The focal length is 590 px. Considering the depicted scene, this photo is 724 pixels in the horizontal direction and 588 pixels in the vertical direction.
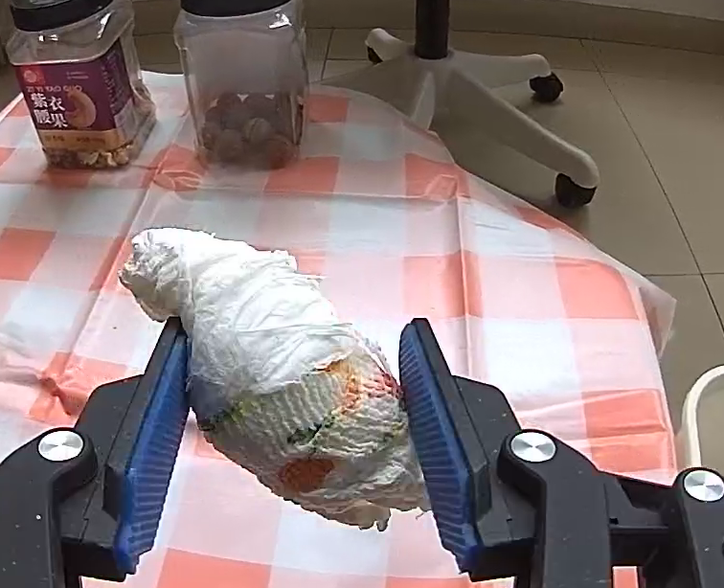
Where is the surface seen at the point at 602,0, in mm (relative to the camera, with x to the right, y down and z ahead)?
(588, -658, 1185)

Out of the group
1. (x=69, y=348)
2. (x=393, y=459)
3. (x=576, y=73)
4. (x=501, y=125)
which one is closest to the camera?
(x=393, y=459)

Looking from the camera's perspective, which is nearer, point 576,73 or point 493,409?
point 493,409

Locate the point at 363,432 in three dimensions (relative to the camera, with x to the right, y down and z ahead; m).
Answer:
(0.001, 0.027, 0.112)

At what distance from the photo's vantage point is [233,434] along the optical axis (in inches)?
4.31

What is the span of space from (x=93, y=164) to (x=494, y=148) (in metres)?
0.649

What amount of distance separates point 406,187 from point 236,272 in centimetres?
35.6

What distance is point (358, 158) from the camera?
0.492 meters

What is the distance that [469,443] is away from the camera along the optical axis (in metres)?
0.085

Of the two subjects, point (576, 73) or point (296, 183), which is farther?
point (576, 73)

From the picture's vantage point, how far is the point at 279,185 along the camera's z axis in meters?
0.467

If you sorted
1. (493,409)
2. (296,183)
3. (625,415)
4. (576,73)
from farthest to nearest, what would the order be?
(576,73) > (296,183) > (625,415) > (493,409)

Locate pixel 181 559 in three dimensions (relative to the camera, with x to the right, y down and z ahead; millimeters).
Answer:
(-87, 140, 273)

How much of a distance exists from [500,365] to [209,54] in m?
0.302

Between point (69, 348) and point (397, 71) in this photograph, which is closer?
point (69, 348)

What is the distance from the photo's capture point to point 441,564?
0.904 feet

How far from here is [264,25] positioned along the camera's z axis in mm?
395

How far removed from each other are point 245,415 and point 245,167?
1.317 ft

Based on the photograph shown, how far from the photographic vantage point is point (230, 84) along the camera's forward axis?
0.428m

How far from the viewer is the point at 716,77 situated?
1141 mm

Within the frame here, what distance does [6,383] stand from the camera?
335 mm

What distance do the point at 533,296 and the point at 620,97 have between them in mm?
882
